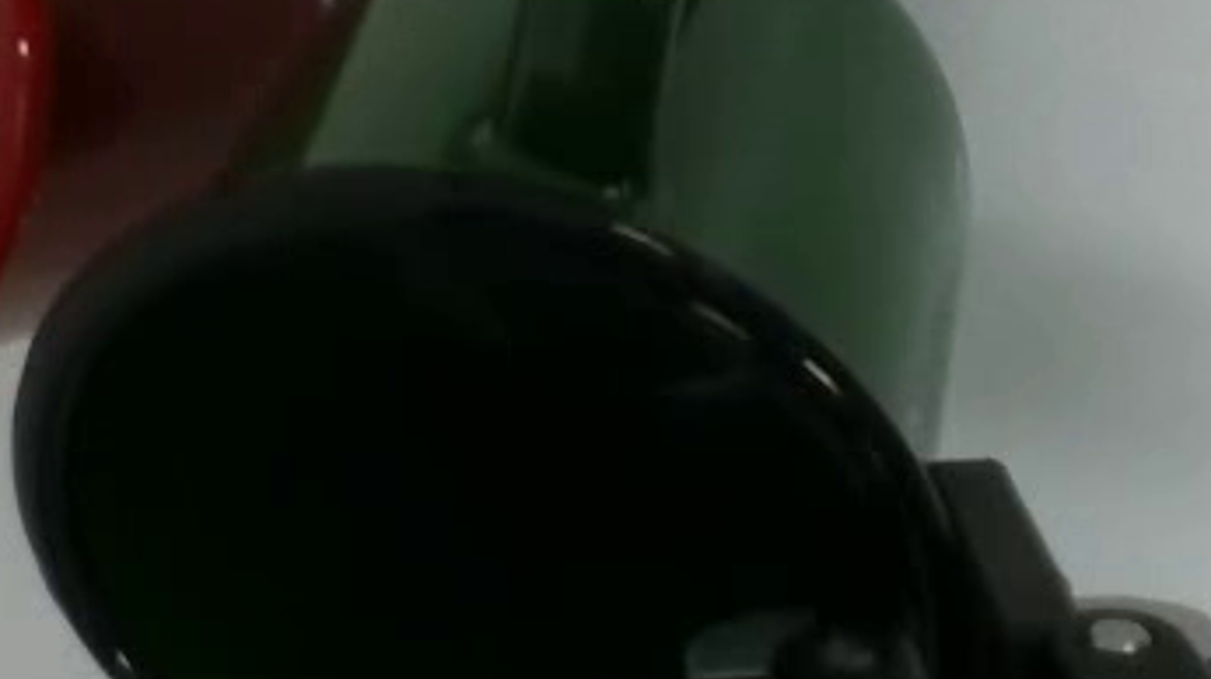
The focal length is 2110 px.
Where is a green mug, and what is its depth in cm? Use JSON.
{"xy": [544, 372], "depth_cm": 23.4}
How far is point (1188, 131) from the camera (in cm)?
25.9
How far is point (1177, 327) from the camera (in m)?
0.263
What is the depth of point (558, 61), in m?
0.163
